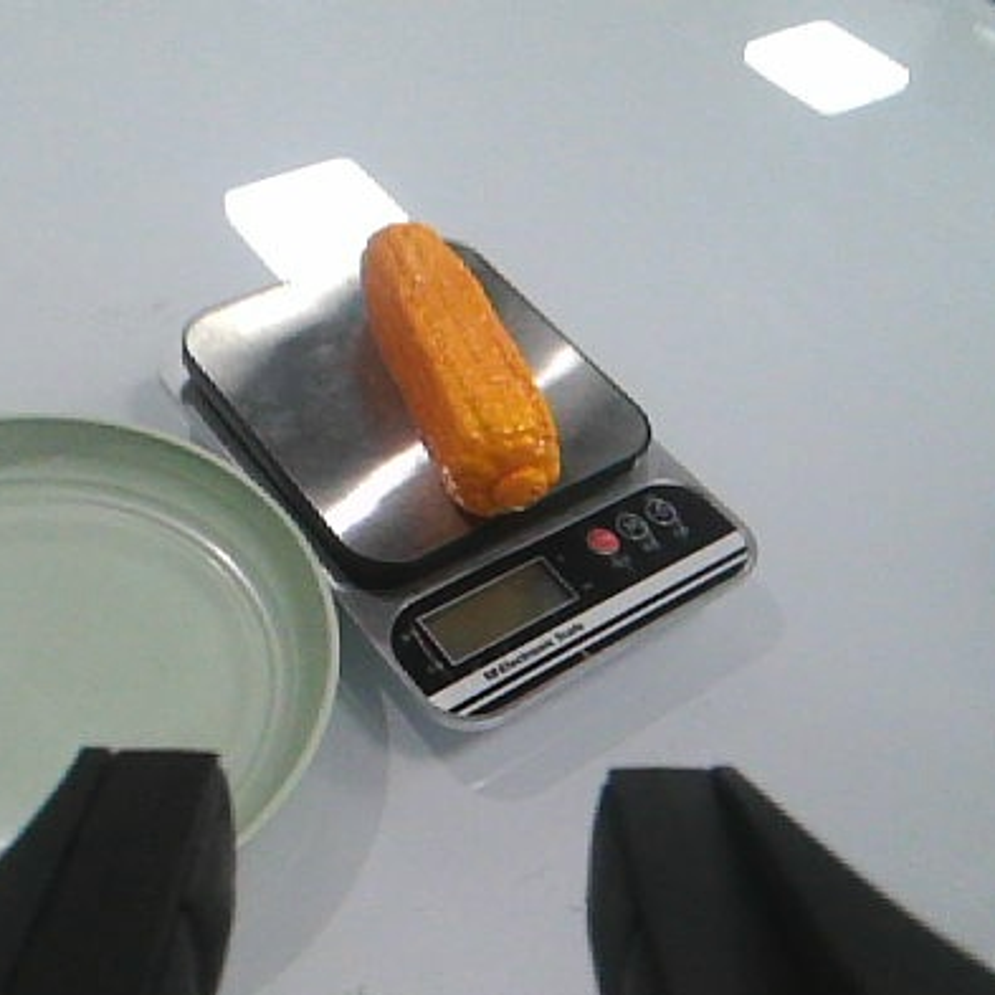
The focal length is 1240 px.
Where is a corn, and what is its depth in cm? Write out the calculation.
Position in the image: (482, 416)
Opposite edges: (400, 394), (511, 339)
Size in pixels = sqrt((511 - 400)**2 + (394 - 339)**2) = 124 px
Actual size ~ 4.3 cm
Depth = focal length * actual size / size in pixels = 1240 * 4.3 / 124 = 43.0 cm
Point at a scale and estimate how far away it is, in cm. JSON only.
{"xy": [482, 608], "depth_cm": 41.6}
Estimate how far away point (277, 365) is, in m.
0.461
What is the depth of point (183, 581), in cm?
43.0
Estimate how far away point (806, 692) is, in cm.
44.1
